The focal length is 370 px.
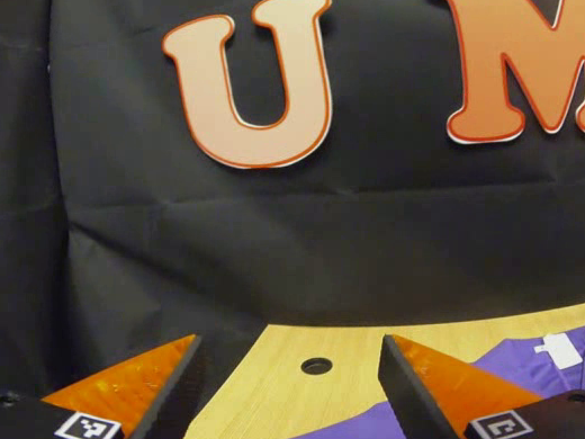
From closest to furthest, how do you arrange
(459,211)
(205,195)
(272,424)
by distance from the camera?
(272,424), (459,211), (205,195)

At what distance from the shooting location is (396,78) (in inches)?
19.17

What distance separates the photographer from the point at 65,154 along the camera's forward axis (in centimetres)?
68.6

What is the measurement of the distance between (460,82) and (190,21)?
48.2 cm

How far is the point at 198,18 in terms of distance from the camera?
0.535 meters

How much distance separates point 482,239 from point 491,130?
0.711ft

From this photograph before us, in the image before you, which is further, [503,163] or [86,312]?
[86,312]

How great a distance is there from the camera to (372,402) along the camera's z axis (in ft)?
1.602

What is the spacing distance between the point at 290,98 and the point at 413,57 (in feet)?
0.683

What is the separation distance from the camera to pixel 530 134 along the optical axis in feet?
1.500

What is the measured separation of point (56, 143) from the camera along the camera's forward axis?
2.234 ft

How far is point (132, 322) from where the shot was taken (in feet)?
2.490

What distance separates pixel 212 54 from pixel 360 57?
257 mm

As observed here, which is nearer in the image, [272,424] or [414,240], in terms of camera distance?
[272,424]

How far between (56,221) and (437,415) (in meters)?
0.835

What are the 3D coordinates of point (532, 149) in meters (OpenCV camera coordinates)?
(0.383, -0.116, 0.469)

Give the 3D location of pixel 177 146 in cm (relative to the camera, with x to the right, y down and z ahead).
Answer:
(-22.0, -15.4, 64.5)

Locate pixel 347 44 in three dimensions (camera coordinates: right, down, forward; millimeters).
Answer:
(85, -301, 484)

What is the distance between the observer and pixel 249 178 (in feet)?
2.058

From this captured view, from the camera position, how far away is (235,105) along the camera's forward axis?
578 millimetres

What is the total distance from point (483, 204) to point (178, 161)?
0.557 metres

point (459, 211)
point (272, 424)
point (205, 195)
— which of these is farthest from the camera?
point (205, 195)

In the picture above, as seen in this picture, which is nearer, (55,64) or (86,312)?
(55,64)
